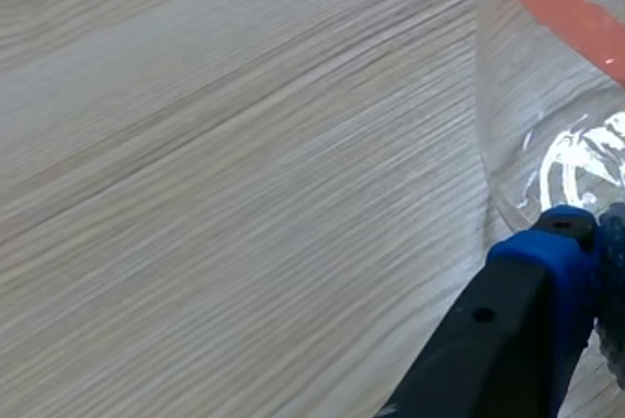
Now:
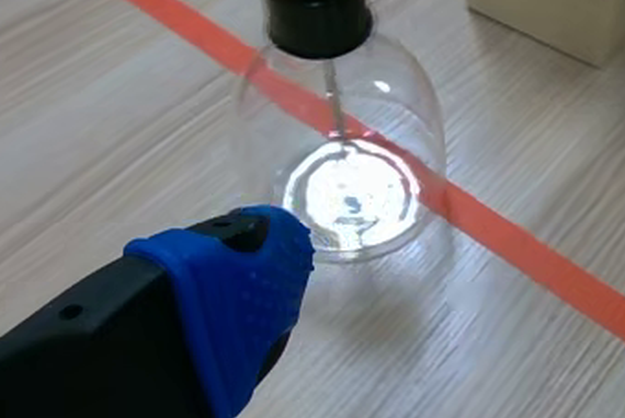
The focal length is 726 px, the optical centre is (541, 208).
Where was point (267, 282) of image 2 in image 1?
on the gripper
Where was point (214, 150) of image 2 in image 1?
[424, 75]
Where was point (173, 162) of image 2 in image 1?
[358, 87]
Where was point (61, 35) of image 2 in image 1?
out of view
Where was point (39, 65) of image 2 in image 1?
out of view
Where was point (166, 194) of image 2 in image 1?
[339, 135]
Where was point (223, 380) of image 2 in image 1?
on the gripper
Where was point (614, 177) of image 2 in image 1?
out of view
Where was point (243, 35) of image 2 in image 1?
out of view
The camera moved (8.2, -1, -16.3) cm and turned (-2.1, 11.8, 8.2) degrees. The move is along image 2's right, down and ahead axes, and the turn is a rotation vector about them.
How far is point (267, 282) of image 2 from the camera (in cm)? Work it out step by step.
Same point in image 1: it moves with the camera, so can't triangulate
Estimated depth: about 9.8 cm
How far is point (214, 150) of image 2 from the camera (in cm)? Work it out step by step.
Same point in image 1: (424, 75)
Lens distortion: small
Without the rotation = (424, 75) rotated by (2.1, -11.8, -8.2) degrees = (240, 69)
Shift in y = 69 - 150 = -81 px
Pixels from centre = 69 - 208 = -139 px
Depth = (focal length * move down - pixels from centre * move ahead) / shift = (726 * (-1) - (-139) * (-16.3)) / (-81) = (-726 - 2265.7) / (-81) = -2991.7 / (-81) = 36.9 cm
